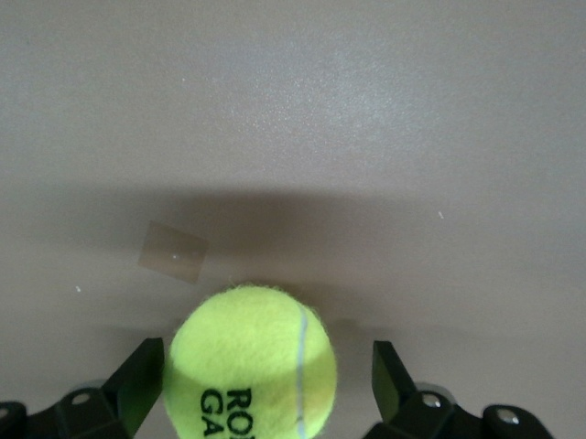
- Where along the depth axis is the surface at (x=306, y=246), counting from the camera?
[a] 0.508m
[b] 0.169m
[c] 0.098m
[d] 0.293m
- [b]
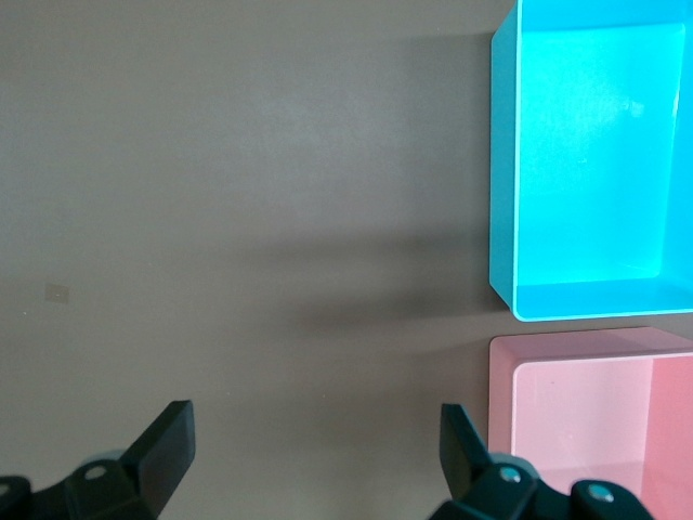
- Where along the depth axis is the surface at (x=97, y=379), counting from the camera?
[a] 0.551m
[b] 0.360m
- [a]
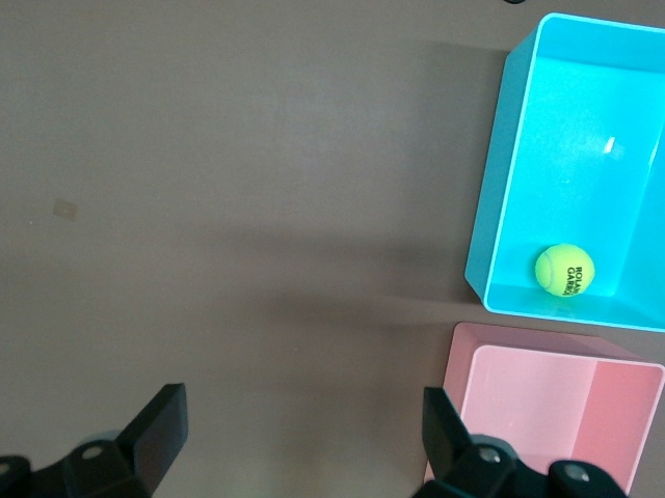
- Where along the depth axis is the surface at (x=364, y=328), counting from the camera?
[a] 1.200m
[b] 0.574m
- [b]
